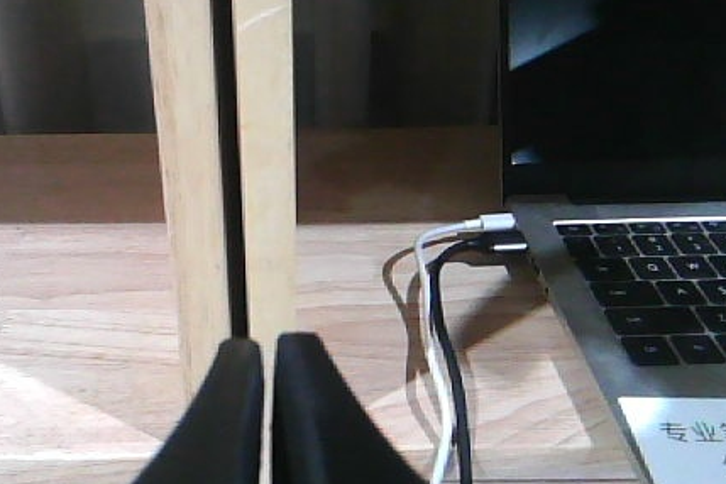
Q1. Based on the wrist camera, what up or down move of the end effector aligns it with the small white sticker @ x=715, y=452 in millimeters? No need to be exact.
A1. Target offset 129 mm down.

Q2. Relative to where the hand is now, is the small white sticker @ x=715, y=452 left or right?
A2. That's right.

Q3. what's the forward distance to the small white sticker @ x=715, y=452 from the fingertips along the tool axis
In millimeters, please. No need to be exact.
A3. 144 mm along the approach axis.

